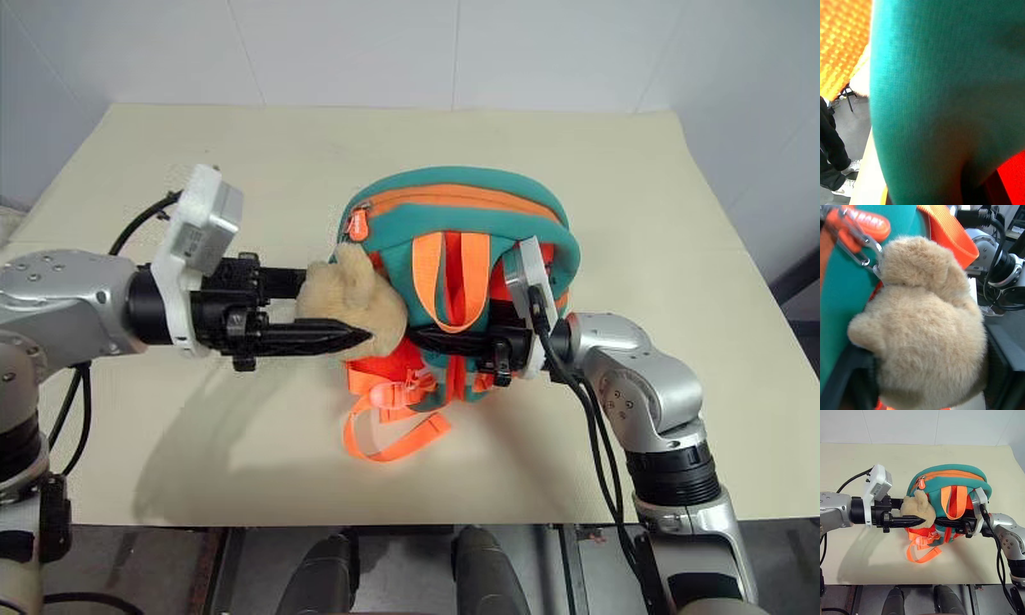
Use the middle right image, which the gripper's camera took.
**From where this photo was taken, how far away is the plush toy located at (924, 345), in centimetres?**
6.4 centimetres

**How far is the spot at (858, 254) from me, looking through this camera, in centimetres?**
7.4 centimetres

**Would you say the spot at (877, 316) or the spot at (907, 212) is farther from the camera?**
the spot at (907, 212)

**From this vantage point, how far off is the spot at (969, 395), in centimetres?**
7.2 centimetres

